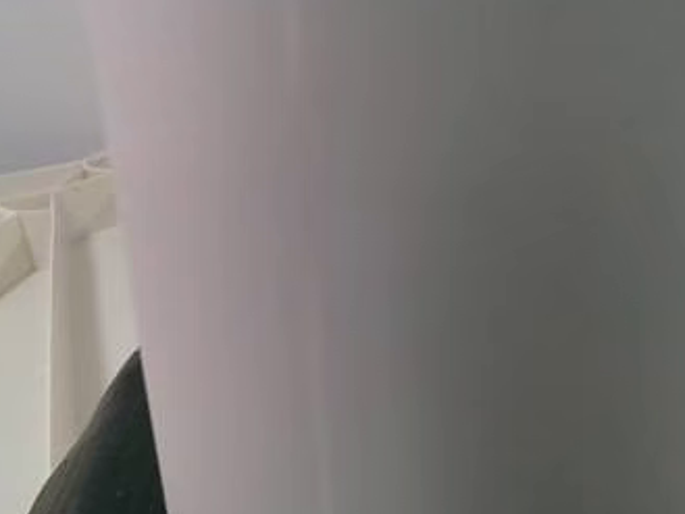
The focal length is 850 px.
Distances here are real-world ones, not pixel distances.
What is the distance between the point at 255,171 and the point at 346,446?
2.0 cm

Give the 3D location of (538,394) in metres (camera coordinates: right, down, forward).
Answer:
(0.013, 0.009, 0.056)

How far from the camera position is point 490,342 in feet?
0.18

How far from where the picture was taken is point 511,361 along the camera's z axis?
0.180ft

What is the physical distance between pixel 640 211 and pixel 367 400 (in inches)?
0.84

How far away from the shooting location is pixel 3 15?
515 mm

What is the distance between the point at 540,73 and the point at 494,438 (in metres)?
0.02

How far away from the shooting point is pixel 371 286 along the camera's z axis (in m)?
0.05

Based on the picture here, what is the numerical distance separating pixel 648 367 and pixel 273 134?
1.16 inches

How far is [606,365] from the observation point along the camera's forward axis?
5.6 centimetres

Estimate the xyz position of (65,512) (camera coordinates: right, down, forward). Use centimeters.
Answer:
(-2.1, 2.0, 6.5)

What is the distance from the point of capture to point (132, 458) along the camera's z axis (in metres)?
0.07

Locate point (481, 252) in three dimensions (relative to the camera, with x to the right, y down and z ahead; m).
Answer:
(0.009, 0.000, 0.052)

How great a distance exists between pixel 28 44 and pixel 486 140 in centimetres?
53.2

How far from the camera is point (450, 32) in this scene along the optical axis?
0.156ft

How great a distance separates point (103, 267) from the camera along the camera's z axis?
41.3 cm

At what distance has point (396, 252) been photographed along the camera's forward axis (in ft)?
0.17
